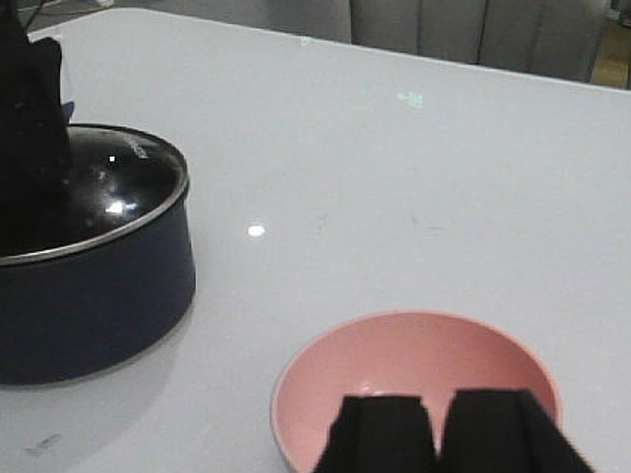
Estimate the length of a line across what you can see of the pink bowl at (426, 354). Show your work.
True size ≈ 13.3 cm
Edges: (272, 413), (528, 352)
Size in the image = √((528 - 272)² + (413 - 352)²) = 263 px
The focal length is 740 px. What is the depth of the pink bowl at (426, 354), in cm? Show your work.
Depth = focal length × true size / size in the image = 740 × 13.3 / 263 = 37.4 cm
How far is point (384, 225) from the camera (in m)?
0.595
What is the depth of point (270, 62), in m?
0.928
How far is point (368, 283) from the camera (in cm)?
52.4
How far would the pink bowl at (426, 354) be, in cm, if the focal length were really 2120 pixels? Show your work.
Depth = focal length × true size / size in the image = 2120 × 13.3 / 263 = 107.2 cm
